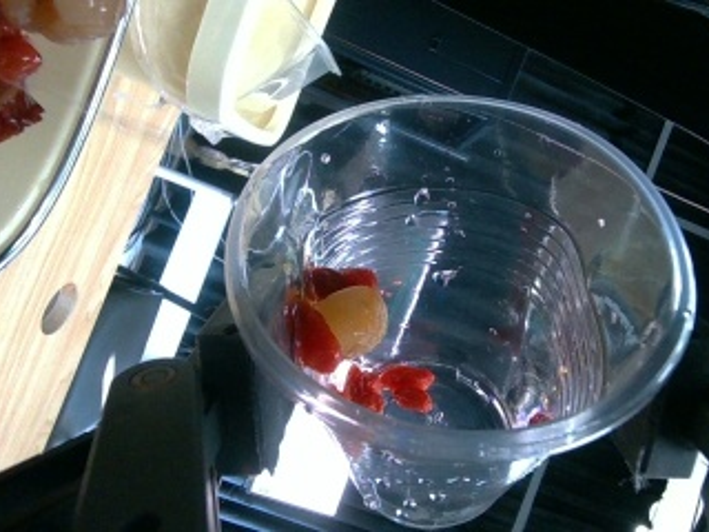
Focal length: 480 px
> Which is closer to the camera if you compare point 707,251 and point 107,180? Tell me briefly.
That would be point 107,180.
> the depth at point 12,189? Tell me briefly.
The camera is 13.8 cm from point 12,189.
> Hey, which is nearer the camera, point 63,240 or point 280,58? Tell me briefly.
Point 280,58 is closer to the camera.
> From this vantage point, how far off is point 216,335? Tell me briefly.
Its depth is about 7.6 cm.
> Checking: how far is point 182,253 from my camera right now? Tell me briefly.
Roughly 197.9 cm.
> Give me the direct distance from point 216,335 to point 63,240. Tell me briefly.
Roughly 40.6 cm in a straight line.
